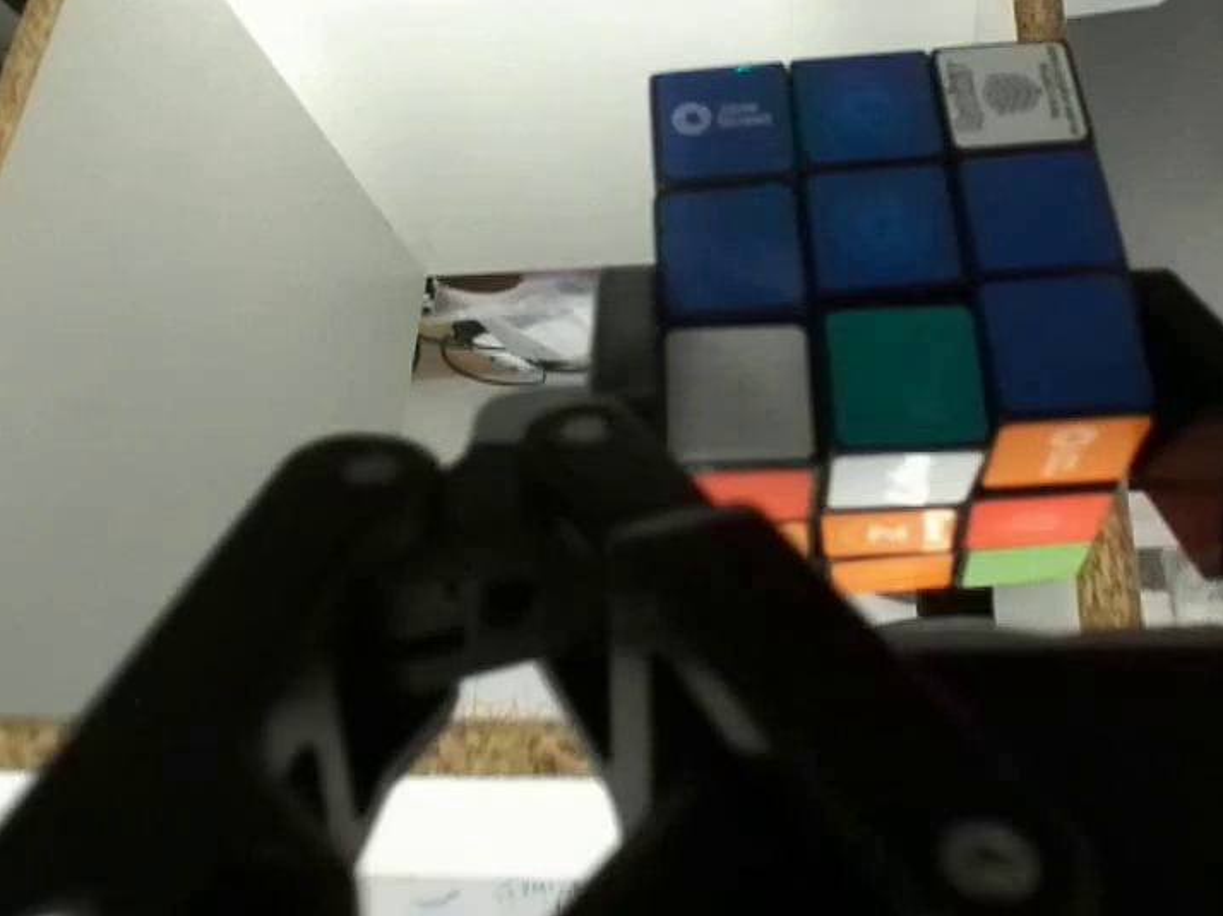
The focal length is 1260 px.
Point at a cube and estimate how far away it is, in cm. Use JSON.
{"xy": [900, 363], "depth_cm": 14.4}
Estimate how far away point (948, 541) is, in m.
0.157
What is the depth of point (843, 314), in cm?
14.7
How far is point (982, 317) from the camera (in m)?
0.147
